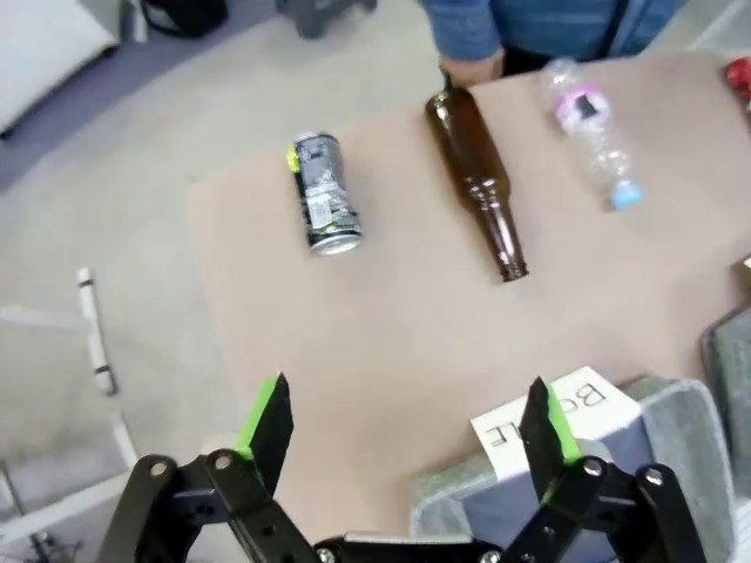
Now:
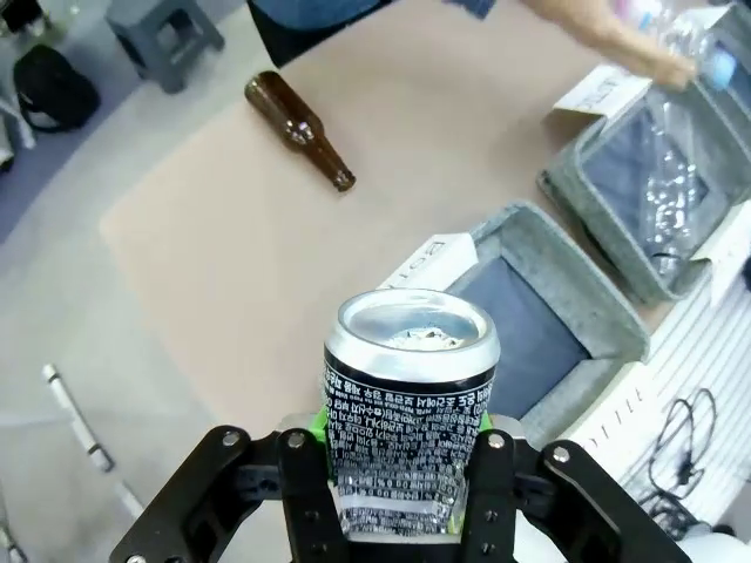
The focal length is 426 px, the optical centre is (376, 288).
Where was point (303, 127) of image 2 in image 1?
[488, 183]
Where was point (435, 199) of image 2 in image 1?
[601, 326]
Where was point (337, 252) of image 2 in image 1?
[475, 348]
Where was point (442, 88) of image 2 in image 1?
[647, 192]
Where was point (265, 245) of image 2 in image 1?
[393, 307]
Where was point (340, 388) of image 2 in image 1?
moved
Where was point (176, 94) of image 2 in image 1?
[312, 41]
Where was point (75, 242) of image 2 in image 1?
[154, 156]
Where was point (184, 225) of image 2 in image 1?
[299, 240]
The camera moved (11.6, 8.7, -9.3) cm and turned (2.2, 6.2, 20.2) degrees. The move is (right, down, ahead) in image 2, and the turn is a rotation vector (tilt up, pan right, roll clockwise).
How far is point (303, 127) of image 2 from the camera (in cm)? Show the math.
Match in image 1: (488, 183)
Lens distortion: too large to triangulate
Depth by eye ~ 47.5 cm
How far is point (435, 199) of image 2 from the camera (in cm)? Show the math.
Match in image 1: (601, 326)
Lens distortion: too large to triangulate
Depth by eye ~ 50.8 cm
